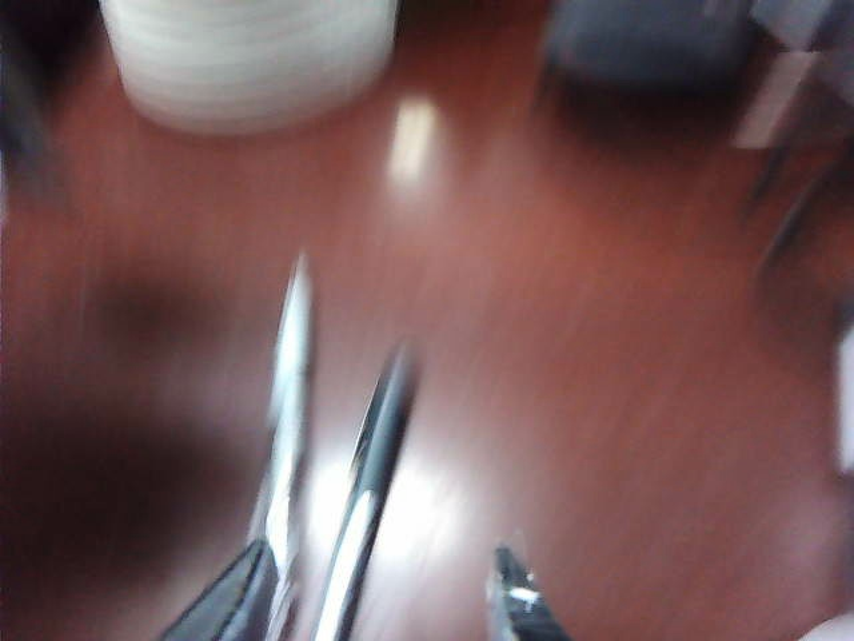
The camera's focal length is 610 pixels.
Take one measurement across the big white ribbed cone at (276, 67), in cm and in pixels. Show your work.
Actual span: about 15.1 cm
Opposite edges: (118, 67), (383, 67)
Span in the image = 383 - 118 = 265 px
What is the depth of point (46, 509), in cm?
22.4
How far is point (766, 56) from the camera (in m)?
0.330
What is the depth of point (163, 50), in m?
0.316
